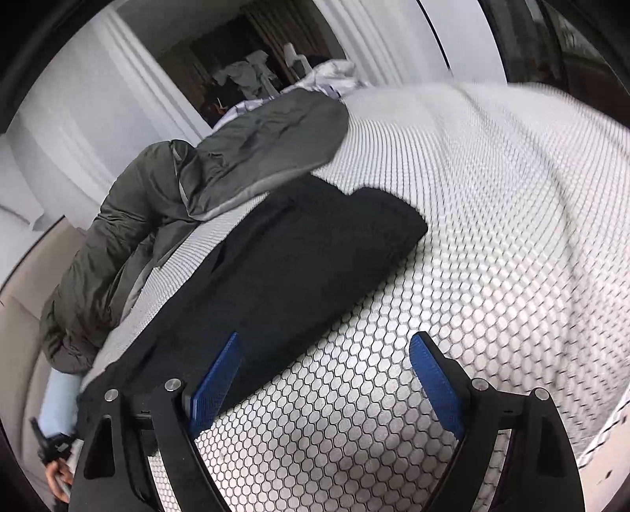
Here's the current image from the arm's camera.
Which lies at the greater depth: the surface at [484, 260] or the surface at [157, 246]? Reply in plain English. It's the surface at [157, 246].
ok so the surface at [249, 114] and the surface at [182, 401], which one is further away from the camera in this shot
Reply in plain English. The surface at [249, 114] lies farther out.
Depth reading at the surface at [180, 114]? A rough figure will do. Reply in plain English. 121 cm or so.
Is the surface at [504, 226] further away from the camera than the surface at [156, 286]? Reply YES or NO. NO.
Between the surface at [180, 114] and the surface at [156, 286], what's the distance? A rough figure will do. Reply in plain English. It's about 140 cm.
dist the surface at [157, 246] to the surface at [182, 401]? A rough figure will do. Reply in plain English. Roughly 79 cm.
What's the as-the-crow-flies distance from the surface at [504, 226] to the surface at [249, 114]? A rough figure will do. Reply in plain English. Looks like 100 cm.
